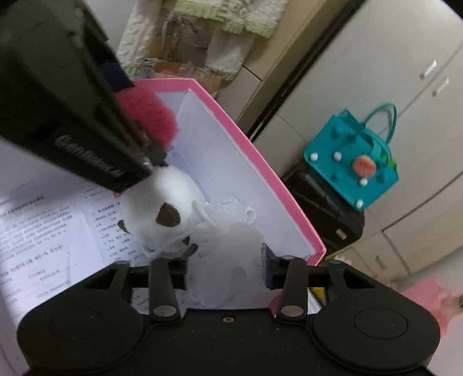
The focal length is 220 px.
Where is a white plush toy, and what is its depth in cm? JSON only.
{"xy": [162, 208], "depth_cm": 15.6}
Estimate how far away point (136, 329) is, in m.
0.045
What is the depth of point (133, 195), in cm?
16.0
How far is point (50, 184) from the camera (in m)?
0.172
